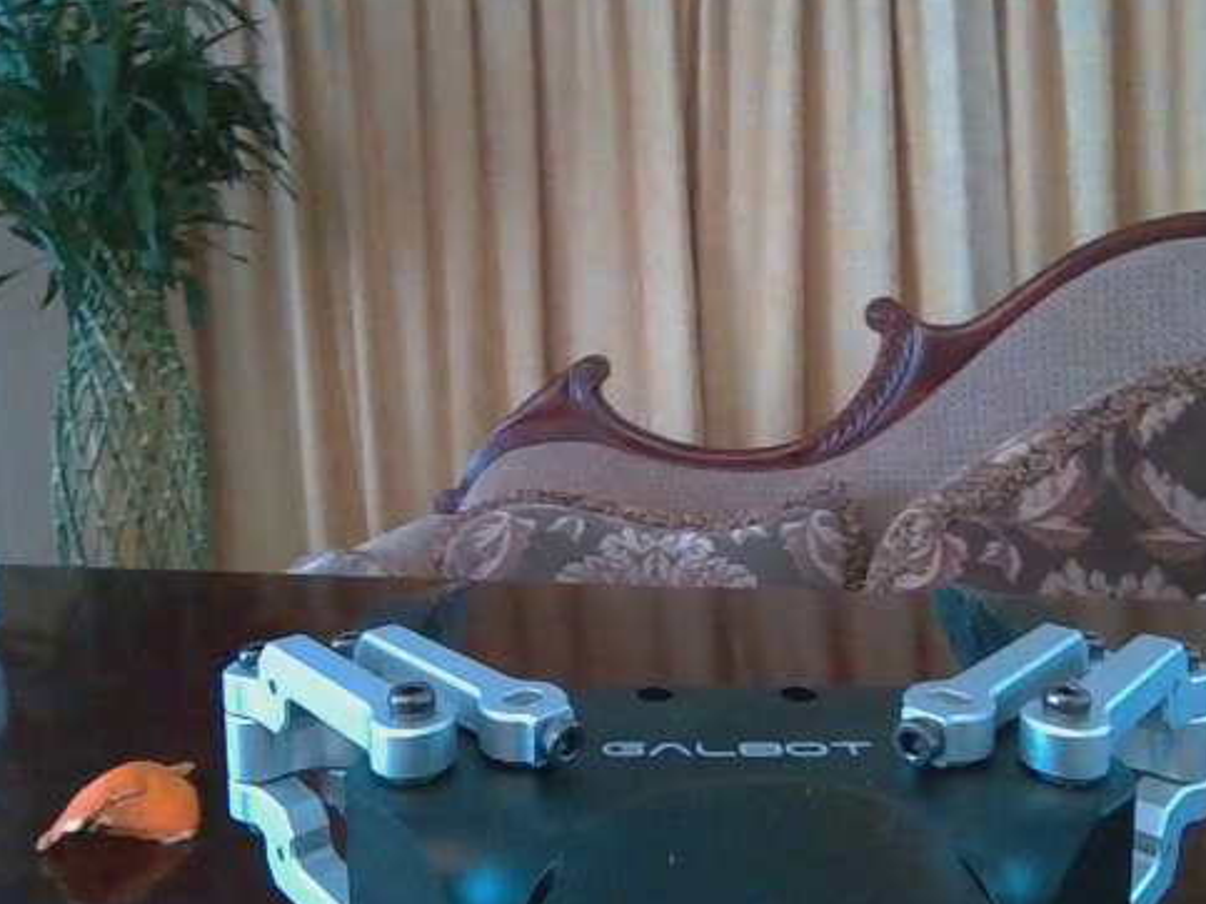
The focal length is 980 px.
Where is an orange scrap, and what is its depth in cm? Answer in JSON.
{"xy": [121, 805], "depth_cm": 34.4}
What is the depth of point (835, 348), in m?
2.28
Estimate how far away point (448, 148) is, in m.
2.50
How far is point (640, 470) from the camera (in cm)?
181.0
